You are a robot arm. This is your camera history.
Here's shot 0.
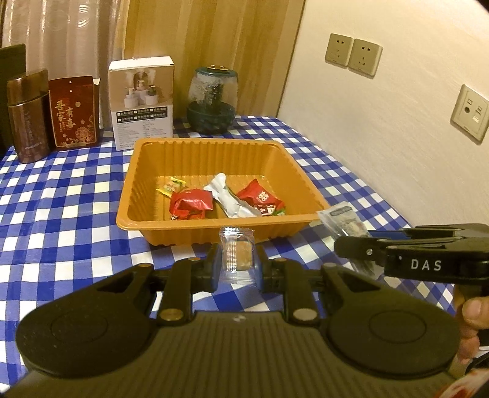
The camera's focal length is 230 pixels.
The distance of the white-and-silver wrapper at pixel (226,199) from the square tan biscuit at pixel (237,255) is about 19.4 cm.
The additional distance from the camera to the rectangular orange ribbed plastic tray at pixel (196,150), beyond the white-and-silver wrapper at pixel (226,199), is 5.4 cm.
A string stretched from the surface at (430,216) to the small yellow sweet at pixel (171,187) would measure 52.8 cm.
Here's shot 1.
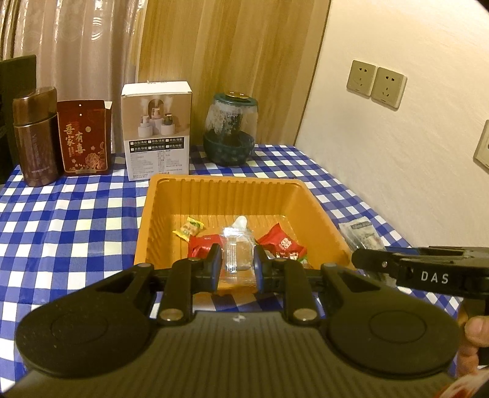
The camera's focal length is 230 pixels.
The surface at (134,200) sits 39.6 cm from the camera.
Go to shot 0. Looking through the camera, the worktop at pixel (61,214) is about 27.8 cm away.
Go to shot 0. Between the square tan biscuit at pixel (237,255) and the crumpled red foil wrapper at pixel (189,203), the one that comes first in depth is the square tan biscuit.
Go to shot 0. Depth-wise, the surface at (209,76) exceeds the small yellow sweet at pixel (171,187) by 10.7 cm.
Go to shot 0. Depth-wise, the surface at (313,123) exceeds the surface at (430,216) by 27.3 cm.
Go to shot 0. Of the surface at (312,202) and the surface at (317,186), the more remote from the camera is the surface at (317,186).
